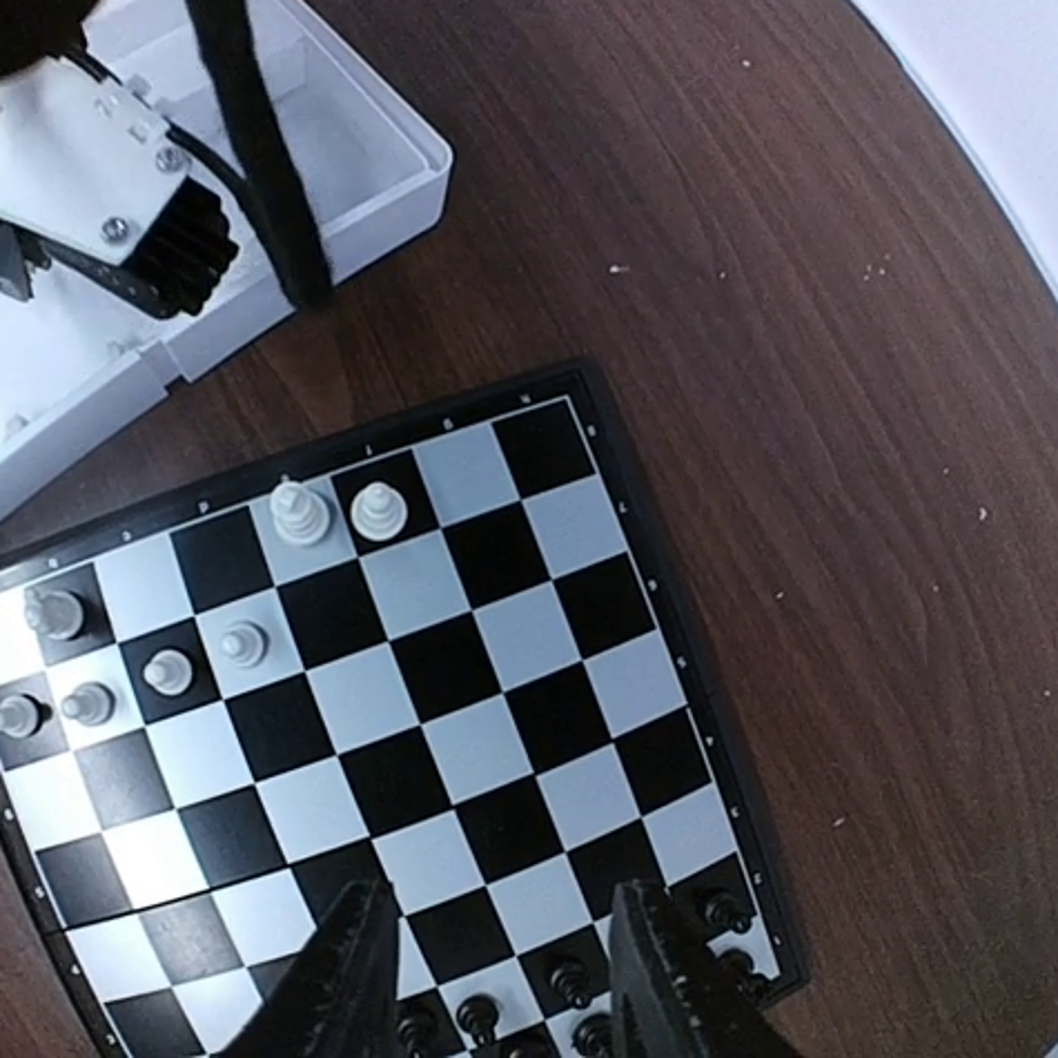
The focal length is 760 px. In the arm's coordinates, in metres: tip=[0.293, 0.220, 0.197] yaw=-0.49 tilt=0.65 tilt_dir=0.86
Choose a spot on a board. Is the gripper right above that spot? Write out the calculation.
Board: at (477, 718)
Where the gripper would land: (424, 778)
Error right in the picture ≈ 0.019 m
Error up in the picture ≈ 0.022 m
Picture right, in the arm's axes = (cos(yaw), sin(yaw)) = (cos(-0.49), sin(-0.49)) = (0.882, -0.471)
Picture up, in the arm's axes = (-sin(yaw), cos(yaw)) = (0.471, 0.882)
Move = error right × picture right + error up × picture up = 0.019 × (0.882, -0.471) + 0.022 × (0.471, 0.882) = (0.027, 0.010) m
Target = tip + move = (0.293, 0.220) + (0.027, 0.010) = (0.320, 0.230) m
Length of the move = √(0.027² + 0.010²) = 0.029 m
Lined up (within 0.02 m)? 0.029 ≥ 0.02, so no
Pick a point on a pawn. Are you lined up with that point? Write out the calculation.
Pawn: at (87, 702)
Where the gripper would land: (424, 778)
Error right in the picture ≈ -0.119 m
Error up in the picture ≈ 0.024 m
Picture right, in the arm's axes = (cos(yaw), sin(yaw)) = (cos(-0.49), sin(-0.49)) = (0.882, -0.471)
Picture up, in the arm's axes = (-sin(yaw), cos(yaw)) = (0.471, 0.882)
Move = error right × picture right + error up × picture up = -0.119 × (0.882, -0.471) + 0.024 × (0.471, 0.882) = (-0.094, 0.077) m
Target = tip + move = (0.293, 0.220) + (-0.094, 0.077) = (0.199, 0.297) m
Length of the move = √((-0.094)² + 0.077²) = 0.122 m
Lined up (within 0.02 m)? 0.122 ≥ 0.02, so no
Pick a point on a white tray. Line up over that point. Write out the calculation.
White tray: at (72, 361)
Where the gripper would land: (424, 778)
Error right in the picture ≈ -0.147 m
Error up in the picture ≈ 0.159 m
Picture right, in the arm's axes = (cos(yaw), sin(yaw)) = (cos(-0.49), sin(-0.49)) = (0.882, -0.471)
Picture up, in the arm's axes = (-sin(yaw), cos(yaw)) = (0.471, 0.882)
Move = error right × picture right + error up × picture up = -0.147 × (0.882, -0.471) + 0.159 × (0.471, 0.882) = (-0.055, 0.209) m
Target = tip + move = (0.293, 0.220) + (-0.055, 0.209) = (0.238, 0.429) m
Length of the move = √((-0.055)² + 0.209²) = 0.216 m
Lined up to begin with (within 0.02 m)? 0.216 ≥ 0.02, so no
